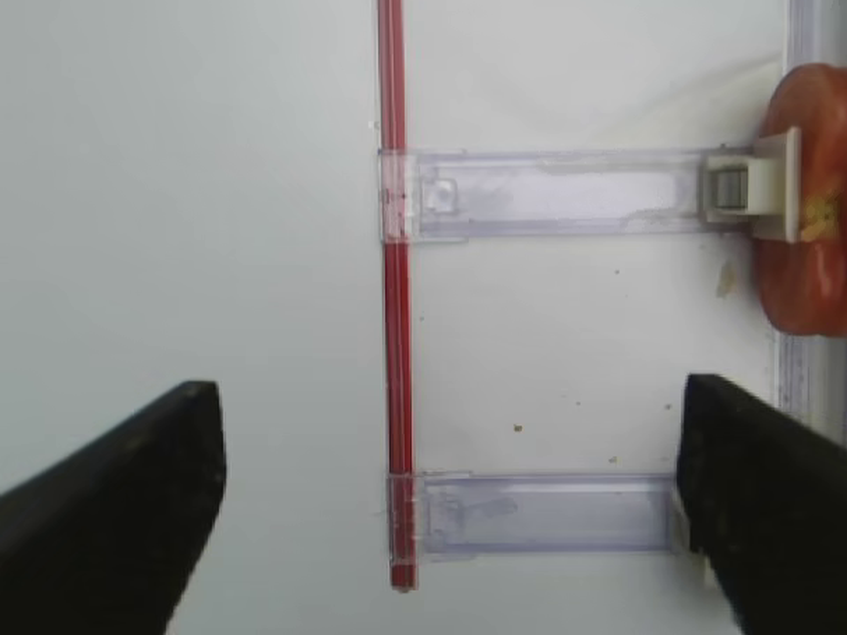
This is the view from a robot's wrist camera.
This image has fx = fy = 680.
| remaining stroke from the fingertips to the tomato at <828, 204> | 11.5 centimetres. |
| the tomato at <828, 204> left-right offset from the gripper axis | Right by 12.5 centimetres. |
| in-hand camera vertical offset from the gripper axis to the tomato at <828, 204> | Up by 0.6 centimetres. |
